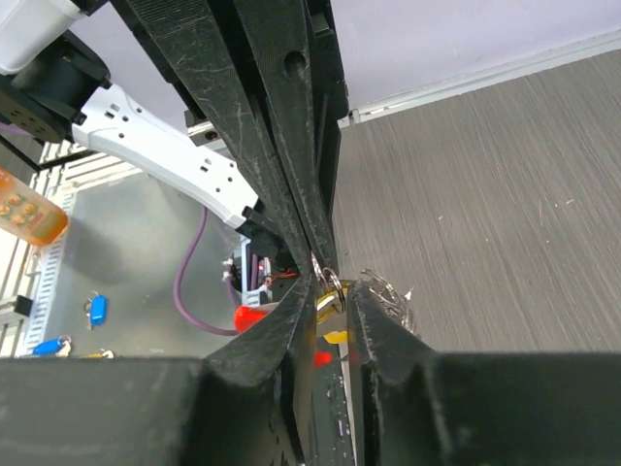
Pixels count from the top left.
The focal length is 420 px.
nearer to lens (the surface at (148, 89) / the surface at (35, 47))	surface at (35, 47)
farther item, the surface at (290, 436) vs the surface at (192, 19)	surface at (192, 19)
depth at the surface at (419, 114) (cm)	67
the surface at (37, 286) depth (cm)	74
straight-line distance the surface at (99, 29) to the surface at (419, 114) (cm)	51
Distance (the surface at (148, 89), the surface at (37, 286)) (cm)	39
